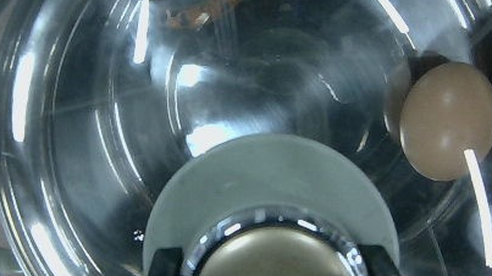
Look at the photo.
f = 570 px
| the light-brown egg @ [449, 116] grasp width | 5 cm |
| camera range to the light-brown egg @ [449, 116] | 26 cm |
